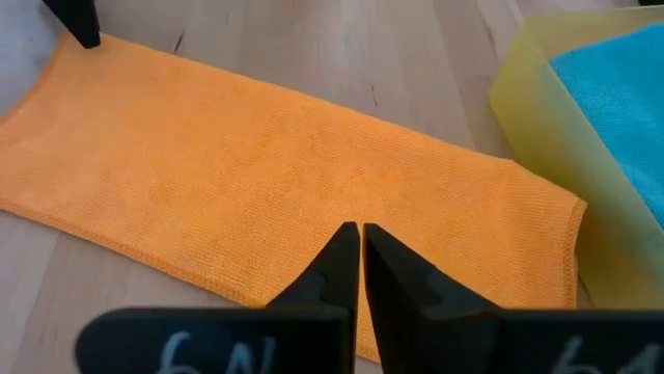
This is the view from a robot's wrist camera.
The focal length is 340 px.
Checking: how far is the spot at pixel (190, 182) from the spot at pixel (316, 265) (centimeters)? 17.7
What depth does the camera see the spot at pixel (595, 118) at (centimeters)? 20.9
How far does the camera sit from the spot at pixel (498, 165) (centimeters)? 24.5
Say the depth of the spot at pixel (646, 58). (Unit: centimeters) 21.6
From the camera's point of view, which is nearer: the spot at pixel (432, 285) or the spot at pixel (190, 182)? spot at pixel (432, 285)
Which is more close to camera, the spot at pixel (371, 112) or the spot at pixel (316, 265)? spot at pixel (316, 265)
